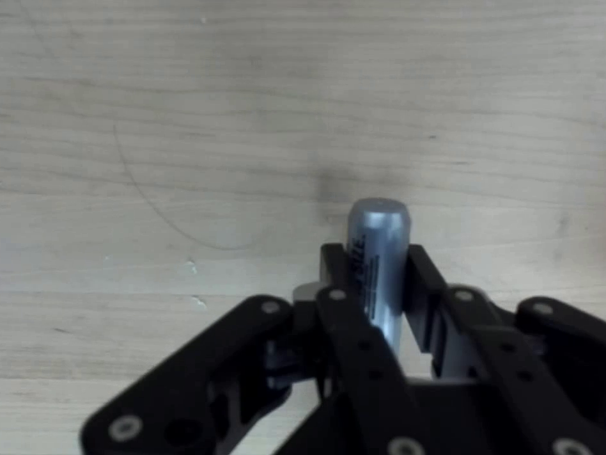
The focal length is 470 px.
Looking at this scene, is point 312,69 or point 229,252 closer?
point 312,69

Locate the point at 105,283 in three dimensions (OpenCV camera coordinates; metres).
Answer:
(-0.081, 0.023, 0.191)

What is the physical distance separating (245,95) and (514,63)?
0.323 feet

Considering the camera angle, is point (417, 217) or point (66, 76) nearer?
point (66, 76)

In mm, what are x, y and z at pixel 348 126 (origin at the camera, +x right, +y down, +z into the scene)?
(17, -38, 176)

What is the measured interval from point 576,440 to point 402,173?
123mm

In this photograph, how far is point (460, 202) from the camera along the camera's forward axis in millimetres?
189

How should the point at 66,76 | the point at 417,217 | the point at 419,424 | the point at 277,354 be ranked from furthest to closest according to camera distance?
the point at 417,217, the point at 66,76, the point at 277,354, the point at 419,424

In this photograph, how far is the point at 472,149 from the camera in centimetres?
18.2

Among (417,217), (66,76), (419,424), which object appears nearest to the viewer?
(419,424)

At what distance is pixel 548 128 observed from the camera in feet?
0.59

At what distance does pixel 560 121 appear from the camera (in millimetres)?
180

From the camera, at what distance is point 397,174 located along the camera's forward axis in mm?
183

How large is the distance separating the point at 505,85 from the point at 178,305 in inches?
6.07

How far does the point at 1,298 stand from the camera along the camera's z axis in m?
0.19

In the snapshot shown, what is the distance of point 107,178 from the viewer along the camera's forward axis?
0.18m

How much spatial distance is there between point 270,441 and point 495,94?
18.0 cm

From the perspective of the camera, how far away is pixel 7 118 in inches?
6.61

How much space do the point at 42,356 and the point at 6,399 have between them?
29mm

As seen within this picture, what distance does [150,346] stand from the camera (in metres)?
0.20

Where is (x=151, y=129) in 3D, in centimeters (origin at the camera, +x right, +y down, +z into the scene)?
(-5.6, -3.6, 17.2)

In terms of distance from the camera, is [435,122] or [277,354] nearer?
[277,354]

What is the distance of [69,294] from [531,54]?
0.661 feet
